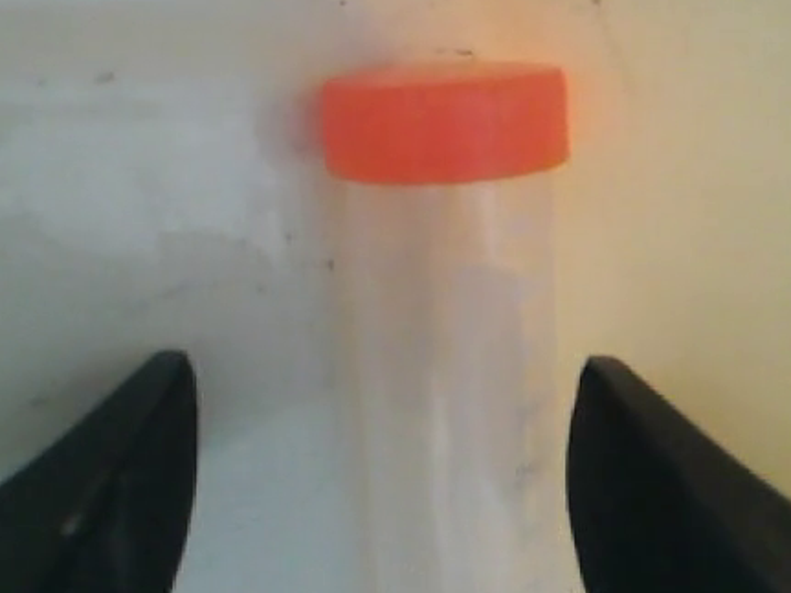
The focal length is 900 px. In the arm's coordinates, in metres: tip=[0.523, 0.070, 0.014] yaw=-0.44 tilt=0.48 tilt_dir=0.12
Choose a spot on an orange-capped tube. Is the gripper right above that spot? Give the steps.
Orange-capped tube: at (456, 465)
Where the gripper would land: (350, 386)
Error right in the picture: about 0.018 m
Error up in the picture: about -0.014 m
Picture right, in the arm's axes = (cos(yaw), sin(yaw)) = (cos(-0.44), sin(-0.44)) = (0.905, -0.426)
Picture up, in the arm's axes = (-sin(yaw), cos(yaw)) = (0.426, 0.905)
Move = error right * picture right + error up * picture up = 0.018 * (0.905, -0.426) + (-0.014) * (0.426, 0.905) = (0.010, -0.020) m
New position = tip + move = (0.523, 0.070) + (0.010, -0.020) = (0.533, 0.050) m
Distance to move = sqrt(0.010^2 + (-0.020)^2) = 0.022 m
Lined up (within 0.02 m)? 0.022 >= 0.02, so no
